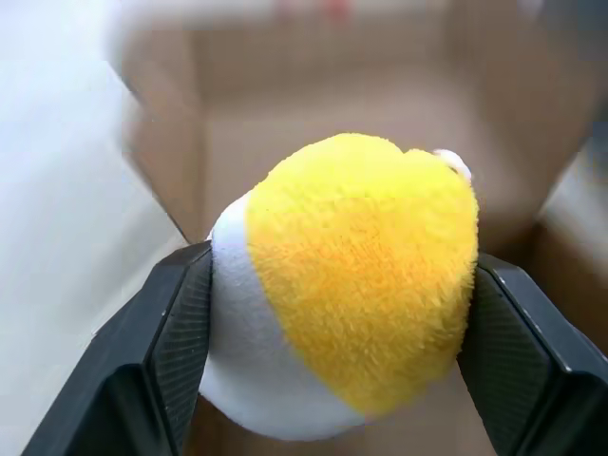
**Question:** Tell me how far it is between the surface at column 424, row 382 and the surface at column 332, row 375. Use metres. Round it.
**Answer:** 0.02 metres

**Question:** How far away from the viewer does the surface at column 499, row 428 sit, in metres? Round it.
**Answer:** 0.07 metres

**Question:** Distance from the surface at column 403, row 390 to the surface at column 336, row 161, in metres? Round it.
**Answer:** 0.05 metres

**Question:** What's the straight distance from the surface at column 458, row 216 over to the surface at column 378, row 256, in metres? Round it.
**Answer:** 0.02 metres

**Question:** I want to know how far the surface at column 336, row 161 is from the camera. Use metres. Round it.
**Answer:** 0.08 metres

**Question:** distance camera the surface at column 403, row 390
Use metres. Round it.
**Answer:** 0.08 metres

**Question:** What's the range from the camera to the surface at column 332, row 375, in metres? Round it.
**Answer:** 0.08 metres

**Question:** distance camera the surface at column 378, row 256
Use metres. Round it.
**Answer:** 0.08 metres

